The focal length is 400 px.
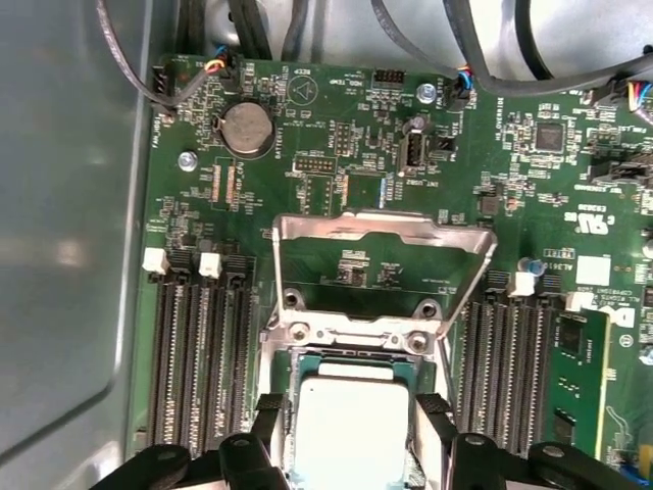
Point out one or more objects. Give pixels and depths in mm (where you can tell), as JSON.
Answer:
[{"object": "round coin battery", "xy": [245, 128], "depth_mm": 159}, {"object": "green circuit board", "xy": [337, 153], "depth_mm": 164}, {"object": "cpu cover", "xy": [380, 227]}, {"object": "green memory stick", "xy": [582, 378], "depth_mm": 140}]

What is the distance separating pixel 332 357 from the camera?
0.158m

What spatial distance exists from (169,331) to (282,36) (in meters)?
0.137

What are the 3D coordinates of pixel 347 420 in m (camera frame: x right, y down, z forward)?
(0.008, 0.065, 0.155)

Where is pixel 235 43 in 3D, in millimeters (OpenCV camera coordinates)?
(-41, -93, 179)

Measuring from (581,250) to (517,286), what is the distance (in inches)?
1.65

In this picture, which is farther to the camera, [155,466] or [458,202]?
[458,202]

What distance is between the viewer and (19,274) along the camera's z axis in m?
0.104

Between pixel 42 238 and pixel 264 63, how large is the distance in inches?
4.14

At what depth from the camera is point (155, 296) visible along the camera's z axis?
6.34 inches

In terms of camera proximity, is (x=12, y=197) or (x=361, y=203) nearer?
(x=12, y=197)

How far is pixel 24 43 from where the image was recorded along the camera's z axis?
0.099m

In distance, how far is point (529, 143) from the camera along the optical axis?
6.47 inches

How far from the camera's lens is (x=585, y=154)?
16.4 centimetres

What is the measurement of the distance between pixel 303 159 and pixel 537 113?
9.8 cm

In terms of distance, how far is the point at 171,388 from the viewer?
0.162 m

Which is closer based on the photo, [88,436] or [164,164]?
[88,436]

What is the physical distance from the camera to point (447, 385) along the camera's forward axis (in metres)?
0.161
